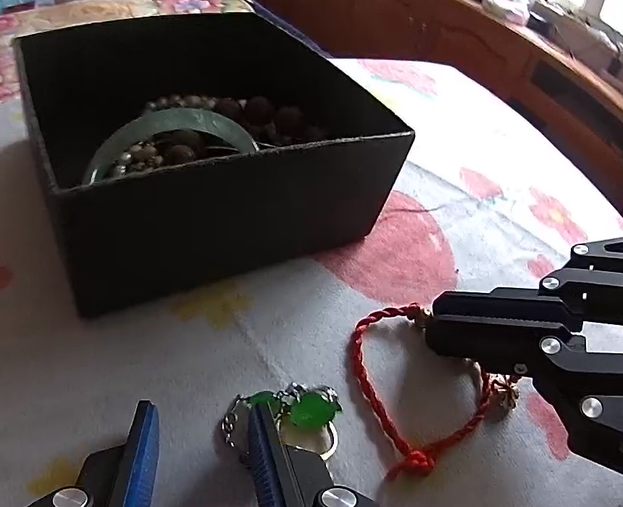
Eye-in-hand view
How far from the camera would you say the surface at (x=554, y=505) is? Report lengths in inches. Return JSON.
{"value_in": 5.4}
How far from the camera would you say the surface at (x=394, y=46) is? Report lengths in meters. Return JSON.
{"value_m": 1.454}
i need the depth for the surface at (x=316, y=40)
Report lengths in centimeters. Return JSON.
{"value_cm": 171.8}
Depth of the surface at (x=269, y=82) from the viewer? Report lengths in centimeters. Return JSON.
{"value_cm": 22.0}
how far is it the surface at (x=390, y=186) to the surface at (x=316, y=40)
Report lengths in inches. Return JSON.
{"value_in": 69.4}
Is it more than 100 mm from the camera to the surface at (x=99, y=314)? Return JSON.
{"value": true}
